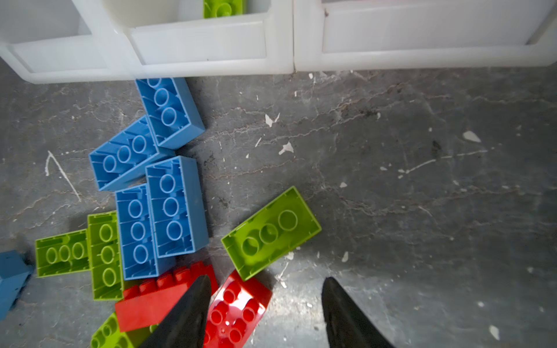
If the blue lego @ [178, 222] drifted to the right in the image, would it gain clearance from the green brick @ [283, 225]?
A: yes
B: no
B
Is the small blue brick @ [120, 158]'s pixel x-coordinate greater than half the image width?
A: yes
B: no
B
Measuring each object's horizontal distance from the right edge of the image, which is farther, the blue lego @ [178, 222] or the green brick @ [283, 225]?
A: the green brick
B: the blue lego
B
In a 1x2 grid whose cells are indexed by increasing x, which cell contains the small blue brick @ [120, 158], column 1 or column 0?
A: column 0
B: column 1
A
